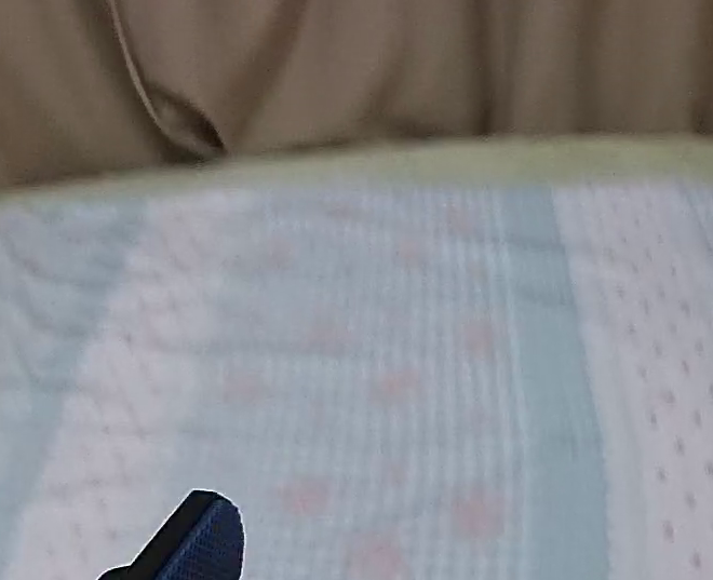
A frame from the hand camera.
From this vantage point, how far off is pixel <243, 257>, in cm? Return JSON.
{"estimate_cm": 84.4}

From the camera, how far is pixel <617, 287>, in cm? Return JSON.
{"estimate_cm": 70.2}

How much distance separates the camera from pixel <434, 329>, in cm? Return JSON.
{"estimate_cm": 71.0}

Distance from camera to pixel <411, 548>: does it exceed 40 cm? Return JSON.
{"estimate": true}

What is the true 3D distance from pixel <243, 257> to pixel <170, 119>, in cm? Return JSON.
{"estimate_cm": 28.9}

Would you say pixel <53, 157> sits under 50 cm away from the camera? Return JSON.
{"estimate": false}

